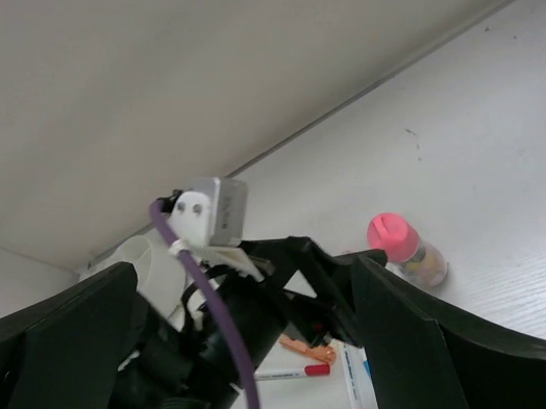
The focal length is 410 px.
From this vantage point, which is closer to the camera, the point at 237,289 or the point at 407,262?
the point at 237,289

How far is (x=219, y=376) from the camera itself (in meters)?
0.255

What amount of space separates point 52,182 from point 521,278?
783 mm

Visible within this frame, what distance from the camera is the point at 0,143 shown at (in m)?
0.695

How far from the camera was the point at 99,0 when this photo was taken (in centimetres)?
53.7

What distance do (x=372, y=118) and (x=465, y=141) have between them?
0.511 feet

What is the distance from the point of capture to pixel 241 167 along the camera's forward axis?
81.9cm

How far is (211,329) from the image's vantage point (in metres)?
0.264

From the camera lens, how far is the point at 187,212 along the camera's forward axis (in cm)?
24.7

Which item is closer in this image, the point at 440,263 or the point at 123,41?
the point at 440,263

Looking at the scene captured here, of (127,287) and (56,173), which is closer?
(127,287)

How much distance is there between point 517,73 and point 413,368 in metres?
0.556

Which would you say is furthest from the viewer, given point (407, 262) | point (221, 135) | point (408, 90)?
point (221, 135)

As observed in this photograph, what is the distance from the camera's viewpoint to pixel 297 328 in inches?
11.27

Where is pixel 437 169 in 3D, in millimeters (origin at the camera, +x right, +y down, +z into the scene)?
(210, -45, 535)

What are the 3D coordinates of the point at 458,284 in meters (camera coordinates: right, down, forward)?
(0.203, 0.088, 0.453)

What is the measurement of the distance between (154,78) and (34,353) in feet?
2.035

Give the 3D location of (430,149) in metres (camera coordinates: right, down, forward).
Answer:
(0.209, -0.073, 0.554)

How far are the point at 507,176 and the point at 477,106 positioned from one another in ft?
0.380

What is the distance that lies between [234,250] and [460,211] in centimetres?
34.3

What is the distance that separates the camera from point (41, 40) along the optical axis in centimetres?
56.6

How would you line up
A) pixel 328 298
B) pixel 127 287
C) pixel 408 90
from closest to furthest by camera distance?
pixel 127 287 → pixel 328 298 → pixel 408 90

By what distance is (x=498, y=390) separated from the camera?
0.196ft
